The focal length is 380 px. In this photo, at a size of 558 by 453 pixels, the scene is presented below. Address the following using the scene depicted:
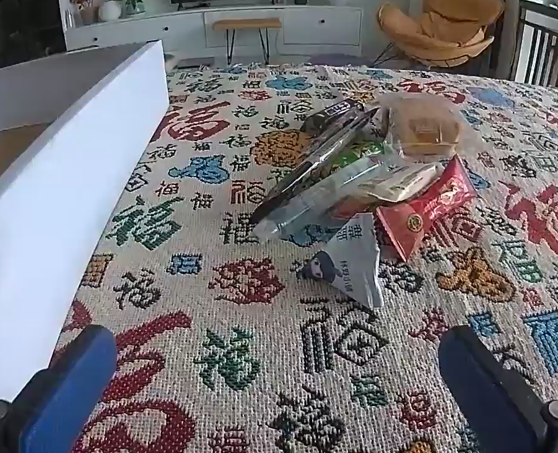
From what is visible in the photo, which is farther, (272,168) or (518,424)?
(272,168)

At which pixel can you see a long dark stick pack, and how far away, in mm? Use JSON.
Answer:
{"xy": [320, 158], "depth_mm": 319}

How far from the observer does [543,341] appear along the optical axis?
0.195 metres

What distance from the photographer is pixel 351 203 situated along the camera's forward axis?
0.289m

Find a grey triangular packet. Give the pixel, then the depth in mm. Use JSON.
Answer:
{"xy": [351, 263], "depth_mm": 225}

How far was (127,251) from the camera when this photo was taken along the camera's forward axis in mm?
272

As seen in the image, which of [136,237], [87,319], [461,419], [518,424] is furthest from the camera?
[136,237]

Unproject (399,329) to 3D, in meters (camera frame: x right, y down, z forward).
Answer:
(0.072, 0.062, 0.215)

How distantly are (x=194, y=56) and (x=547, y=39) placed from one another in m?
2.453

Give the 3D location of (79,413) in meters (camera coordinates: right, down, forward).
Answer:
(-0.051, 0.048, 0.080)

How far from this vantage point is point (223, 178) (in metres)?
0.351

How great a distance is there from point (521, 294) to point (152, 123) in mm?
411

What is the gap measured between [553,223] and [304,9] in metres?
2.673

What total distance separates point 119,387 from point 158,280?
0.084 meters

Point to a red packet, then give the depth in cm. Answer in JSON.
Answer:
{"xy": [425, 211], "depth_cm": 26.9}

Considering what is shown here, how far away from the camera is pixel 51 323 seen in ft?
0.650

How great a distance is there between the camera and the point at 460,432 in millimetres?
159

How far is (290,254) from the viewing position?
0.886ft

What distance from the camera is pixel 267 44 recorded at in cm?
257.9

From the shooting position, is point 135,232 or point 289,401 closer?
point 289,401
